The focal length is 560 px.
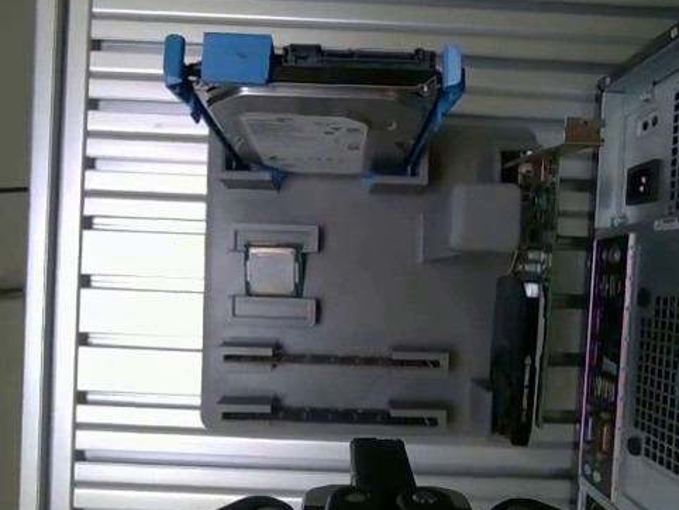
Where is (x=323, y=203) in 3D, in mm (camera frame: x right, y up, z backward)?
(-11, 33, -365)

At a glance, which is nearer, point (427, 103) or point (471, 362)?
point (427, 103)

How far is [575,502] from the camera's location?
0.365 metres

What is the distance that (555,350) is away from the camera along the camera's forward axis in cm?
37.3

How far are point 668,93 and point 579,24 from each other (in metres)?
0.090

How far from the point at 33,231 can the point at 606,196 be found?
0.380 metres

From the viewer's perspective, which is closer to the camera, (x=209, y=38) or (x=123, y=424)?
(x=209, y=38)

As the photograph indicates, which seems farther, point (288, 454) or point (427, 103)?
point (288, 454)

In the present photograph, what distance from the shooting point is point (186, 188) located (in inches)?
14.69

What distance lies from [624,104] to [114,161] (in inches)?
13.28

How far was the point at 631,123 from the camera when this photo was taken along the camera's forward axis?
1.170 ft

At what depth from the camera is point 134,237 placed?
0.372 metres

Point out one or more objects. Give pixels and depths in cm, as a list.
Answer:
- grey parts fixture [352,244]: 36.5 cm
- hard drive [317,130]: 27.0 cm
- processor chip [271,272]: 35.7 cm
- expansion card [519,368]: 29.3 cm

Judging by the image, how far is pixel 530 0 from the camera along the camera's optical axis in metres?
0.380

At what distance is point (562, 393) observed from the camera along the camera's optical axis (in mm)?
371

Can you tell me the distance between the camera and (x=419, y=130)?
0.869ft

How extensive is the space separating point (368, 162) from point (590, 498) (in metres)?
0.250

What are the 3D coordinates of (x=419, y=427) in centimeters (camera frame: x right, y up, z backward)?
(5.0, -10.9, -34.7)
